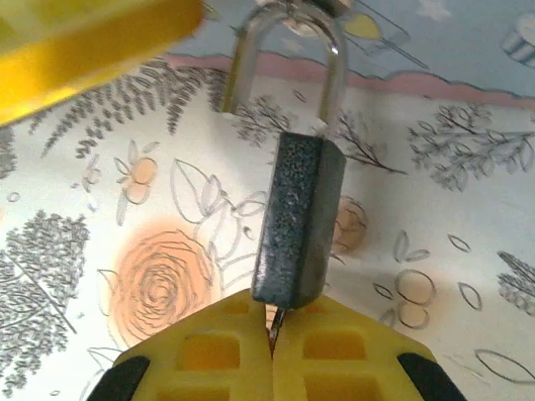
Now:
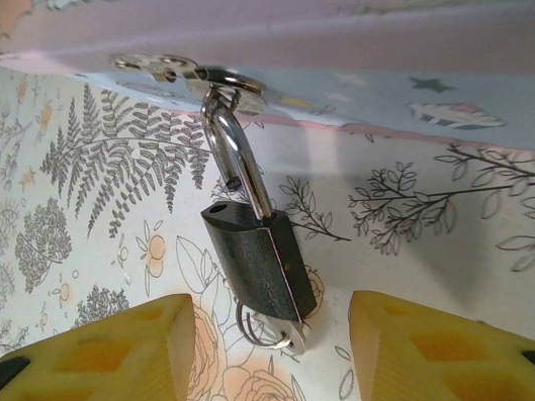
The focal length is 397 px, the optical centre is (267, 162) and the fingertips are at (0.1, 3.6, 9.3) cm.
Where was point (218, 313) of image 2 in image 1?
[219, 246]
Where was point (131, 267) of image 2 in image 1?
[102, 191]
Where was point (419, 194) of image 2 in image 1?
[492, 132]
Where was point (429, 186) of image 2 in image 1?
[504, 125]
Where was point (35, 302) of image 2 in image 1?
out of view
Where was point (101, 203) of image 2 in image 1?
[72, 120]
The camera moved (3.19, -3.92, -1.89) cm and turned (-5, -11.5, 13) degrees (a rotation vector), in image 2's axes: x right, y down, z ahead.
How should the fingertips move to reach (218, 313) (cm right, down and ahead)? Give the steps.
Match in image 1: (219, 246)
Lens distortion: small
With the camera's turn undone = (219, 246) rotated by (5, 11.5, -13) degrees = (314, 210)
Shift in y = 210 - 313 = -103 px
Pixels from centre = 210 - 162 = 48 px
Depth = (focal length * move down - pixels from centre * move ahead) / shift = (397 * (-3.92) - 48 * (-1.89)) / (-103) = (-1556.24 - (-90.72)) / (-103) = -1465.52 / (-103) = 14.2 cm
Right of the camera = (x - centre x) * depth / focal length = (218 - 267) * 14.2 / 397 = -1.8 cm
Down from the camera = (y - centre y) * depth / focal length = (313 - 162) * 14.2 / 397 = 5.4 cm
Offset = (right, down, depth) - fingertips = (-1.8, 5.4, 14.2) - (0.1, 3.6, 9.3) = (-1.9, 1.8, 4.9) cm
Would closing now pinch that exact spot? no
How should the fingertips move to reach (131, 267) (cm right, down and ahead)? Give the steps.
Match in image 1: (102, 191)
Lens distortion: small
With the camera's turn undone = (102, 191) rotated by (5, 11.5, -13) degrees = (195, 181)
Shift in y = 181 - 267 = -86 px
Pixels from centre = 181 - 162 = 19 px
Depth = (focal length * move down - pixels from centre * move ahead) / shift = (397 * (-3.92) - 19 * (-1.89)) / (-86) = (-1556.24 - (-35.91)) / (-86) = -1520.33 / (-86) = 17.7 cm
Right of the camera = (x - centre x) * depth / focal length = (131 - 267) * 17.7 / 397 = -6.1 cm
Down from the camera = (y - centre y) * depth / focal length = (267 - 162) * 17.7 / 397 = 4.7 cm
Offset = (right, down, depth) - fingertips = (-6.1, 4.7, 17.7) - (0.1, 3.6, 9.3) = (-6.2, 1.1, 8.4) cm
Would closing now pinch that exact spot? no
